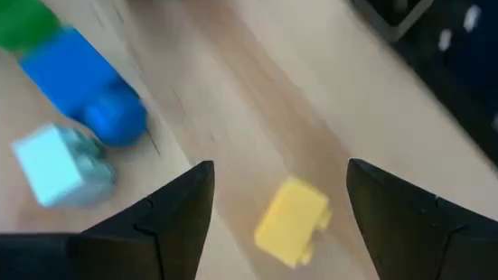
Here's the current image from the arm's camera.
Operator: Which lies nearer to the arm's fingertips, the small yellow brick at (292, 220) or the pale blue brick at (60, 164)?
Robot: The small yellow brick.
